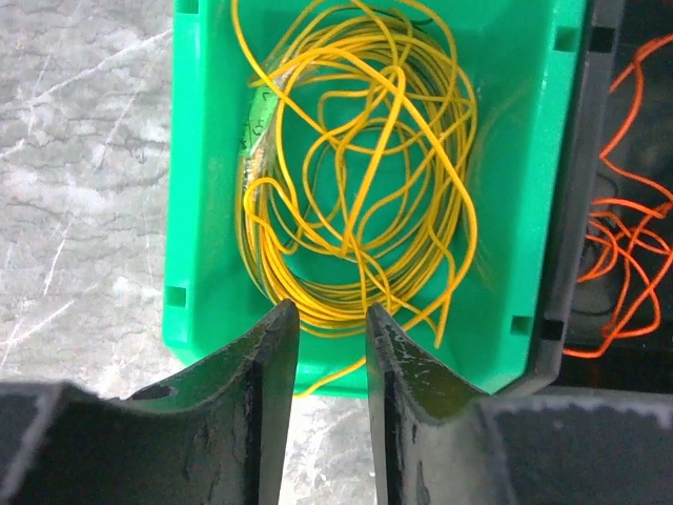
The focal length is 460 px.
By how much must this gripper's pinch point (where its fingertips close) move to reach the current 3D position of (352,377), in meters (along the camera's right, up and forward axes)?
(0.009, -0.037, 0.051)

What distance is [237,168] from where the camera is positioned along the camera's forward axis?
16.9cm

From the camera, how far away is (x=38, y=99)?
0.218 meters

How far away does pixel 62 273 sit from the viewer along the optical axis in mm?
232

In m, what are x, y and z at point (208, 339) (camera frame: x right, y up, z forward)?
(-0.047, -0.032, 0.167)

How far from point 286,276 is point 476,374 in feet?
0.272

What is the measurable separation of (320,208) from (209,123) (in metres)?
0.082

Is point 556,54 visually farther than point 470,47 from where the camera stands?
No

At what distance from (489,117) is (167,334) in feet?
0.468

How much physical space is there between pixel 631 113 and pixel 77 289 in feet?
0.918

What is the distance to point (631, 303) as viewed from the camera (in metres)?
0.218

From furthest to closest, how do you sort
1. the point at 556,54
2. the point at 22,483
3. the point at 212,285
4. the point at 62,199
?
the point at 62,199 > the point at 212,285 > the point at 556,54 > the point at 22,483

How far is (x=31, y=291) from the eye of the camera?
0.770ft

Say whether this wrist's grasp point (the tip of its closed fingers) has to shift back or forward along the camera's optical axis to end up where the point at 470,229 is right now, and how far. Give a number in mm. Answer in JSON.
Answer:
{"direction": "forward", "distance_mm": 29}

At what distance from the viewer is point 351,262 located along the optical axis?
21.7cm

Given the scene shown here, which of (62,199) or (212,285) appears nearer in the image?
(212,285)

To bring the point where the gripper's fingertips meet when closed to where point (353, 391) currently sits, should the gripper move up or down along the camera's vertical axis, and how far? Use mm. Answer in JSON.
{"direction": "down", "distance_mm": 44}

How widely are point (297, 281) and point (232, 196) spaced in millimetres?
46

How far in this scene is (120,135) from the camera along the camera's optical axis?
0.219 meters

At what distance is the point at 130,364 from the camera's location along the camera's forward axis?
239mm

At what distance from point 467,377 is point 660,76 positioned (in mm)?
164

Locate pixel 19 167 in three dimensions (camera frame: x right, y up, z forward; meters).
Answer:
(-0.154, 0.041, 0.224)

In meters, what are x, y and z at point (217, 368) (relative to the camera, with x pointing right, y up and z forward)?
(-0.023, -0.023, 0.089)

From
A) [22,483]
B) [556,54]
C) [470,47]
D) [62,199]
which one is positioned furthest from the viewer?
[62,199]

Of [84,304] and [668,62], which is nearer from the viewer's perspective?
[668,62]

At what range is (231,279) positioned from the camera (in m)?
0.181

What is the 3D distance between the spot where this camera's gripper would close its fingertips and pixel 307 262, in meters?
0.070
